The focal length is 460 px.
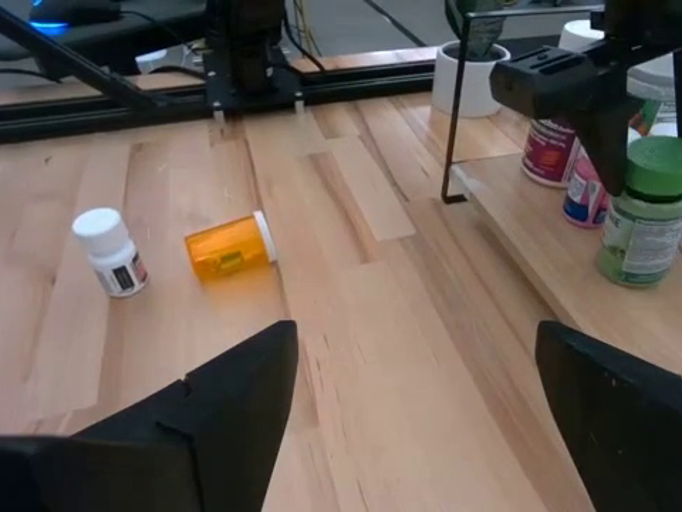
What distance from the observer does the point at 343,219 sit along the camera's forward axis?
1.513 ft

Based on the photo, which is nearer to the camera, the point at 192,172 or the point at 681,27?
the point at 681,27

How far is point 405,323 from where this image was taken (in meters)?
0.360

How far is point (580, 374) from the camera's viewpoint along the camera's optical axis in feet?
0.273

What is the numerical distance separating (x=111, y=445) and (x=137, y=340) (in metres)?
0.342

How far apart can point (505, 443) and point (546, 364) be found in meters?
0.216

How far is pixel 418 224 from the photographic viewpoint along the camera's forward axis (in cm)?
45.1

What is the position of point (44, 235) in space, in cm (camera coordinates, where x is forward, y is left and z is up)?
(45.8, 27.8, 2.0)

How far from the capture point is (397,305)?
1.228 feet

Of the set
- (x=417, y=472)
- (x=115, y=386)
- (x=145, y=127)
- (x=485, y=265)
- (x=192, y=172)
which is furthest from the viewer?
(x=145, y=127)

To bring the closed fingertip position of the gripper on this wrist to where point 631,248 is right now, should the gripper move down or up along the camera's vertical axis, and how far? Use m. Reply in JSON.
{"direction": "up", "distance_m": 0.024}

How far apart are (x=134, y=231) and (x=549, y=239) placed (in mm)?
378

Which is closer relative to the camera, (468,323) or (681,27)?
(681,27)

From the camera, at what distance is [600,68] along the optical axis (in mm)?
232

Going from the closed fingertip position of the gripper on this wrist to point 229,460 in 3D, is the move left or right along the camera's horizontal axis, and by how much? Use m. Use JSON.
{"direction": "left", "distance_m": 0.037}

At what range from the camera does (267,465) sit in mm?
89

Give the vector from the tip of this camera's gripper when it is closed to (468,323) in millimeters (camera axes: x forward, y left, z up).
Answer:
(249, -81, -34)

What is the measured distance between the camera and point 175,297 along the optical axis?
1.282 ft

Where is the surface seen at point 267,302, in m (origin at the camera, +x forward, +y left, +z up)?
(0.383, 0.059, -0.038)

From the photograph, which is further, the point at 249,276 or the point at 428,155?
the point at 428,155

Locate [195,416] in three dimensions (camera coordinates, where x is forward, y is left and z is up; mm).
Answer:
(64, 20, -22)

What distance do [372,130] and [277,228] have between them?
8.76 inches

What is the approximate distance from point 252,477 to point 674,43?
0.270 m

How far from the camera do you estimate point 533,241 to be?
36.0 cm

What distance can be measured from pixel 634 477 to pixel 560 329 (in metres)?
0.033

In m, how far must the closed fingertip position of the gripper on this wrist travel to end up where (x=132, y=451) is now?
0.072

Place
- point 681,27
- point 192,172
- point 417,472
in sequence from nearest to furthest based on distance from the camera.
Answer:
point 681,27, point 417,472, point 192,172
